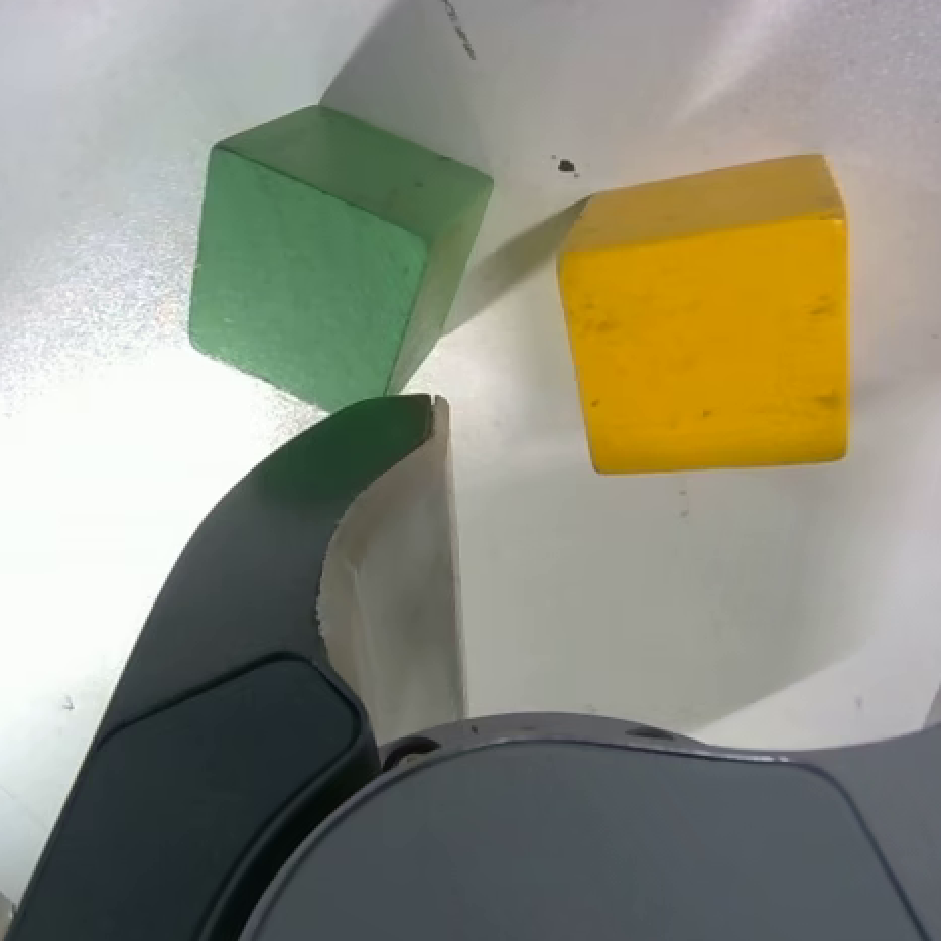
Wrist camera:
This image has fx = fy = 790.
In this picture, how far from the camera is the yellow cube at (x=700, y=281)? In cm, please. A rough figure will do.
11
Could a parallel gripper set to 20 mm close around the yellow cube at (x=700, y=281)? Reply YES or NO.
NO
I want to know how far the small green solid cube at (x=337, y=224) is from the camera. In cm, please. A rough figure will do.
12
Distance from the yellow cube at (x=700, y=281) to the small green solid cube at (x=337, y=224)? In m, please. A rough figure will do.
0.06
